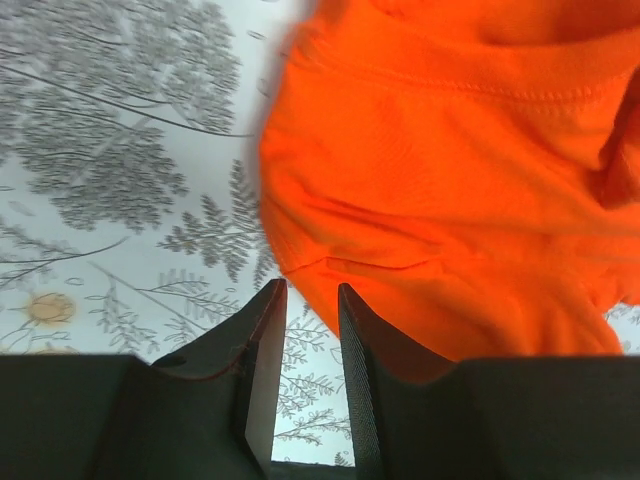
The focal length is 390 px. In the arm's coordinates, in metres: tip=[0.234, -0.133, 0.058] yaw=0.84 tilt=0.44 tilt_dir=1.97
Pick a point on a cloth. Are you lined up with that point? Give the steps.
Cloth: pixel (449, 180)
Where the gripper would land: (295, 252)
Error right in the image ≈ 0.066 m
Error up in the image ≈ 0.031 m
Image right, in the arm's axes = (cos(yaw), sin(yaw)) = (cos(0.84), sin(0.84)) = (0.667, 0.745)
Image up, in the arm's axes = (-sin(yaw), cos(yaw)) = (-0.745, 0.667)
Move = error right × image right + error up × image up = 0.066 × (0.667, 0.745) + 0.031 × (-0.745, 0.667) = (0.021, 0.070) m
Goal = tip + move = (0.234, -0.133) + (0.021, 0.070) = (0.255, -0.063) m
Distance to move = √(0.021² + 0.070²) = 0.073 m
Lined up (within 0.02 m)? 0.073 ≥ 0.02, so no
